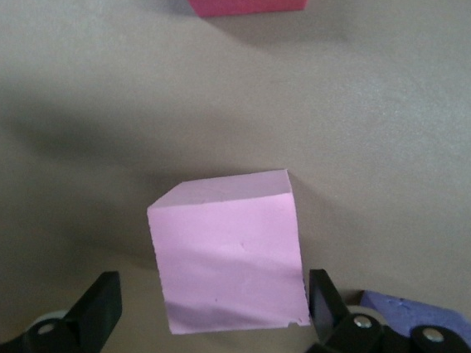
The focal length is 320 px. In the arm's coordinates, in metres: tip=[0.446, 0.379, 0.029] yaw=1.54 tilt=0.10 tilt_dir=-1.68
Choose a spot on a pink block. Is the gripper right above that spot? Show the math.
Pink block: pixel (226, 260)
Spot straight below the gripper: (215, 274)
Error right in the picture ≈ 0.010 m
Error up in the picture ≈ 0.020 m
Picture right, in the arm's axes = (cos(yaw), sin(yaw)) = (cos(1.54), sin(1.54)) = (0.031, 1.000)
Picture up, in the arm's axes = (-sin(yaw), cos(yaw)) = (-1.000, 0.031)
Move = error right * picture right + error up * picture up = 0.010 * (0.031, 1.000) + 0.020 * (-1.000, 0.031) = (-0.020, 0.011) m
New position = tip + move = (0.446, 0.379) + (-0.020, 0.011) = (0.426, 0.390) m
Length of the move = sqrt((-0.020)^2 + 0.011^2) = 0.023 m
Lined up (within 0.02 m)? 0.023 >= 0.02, so no
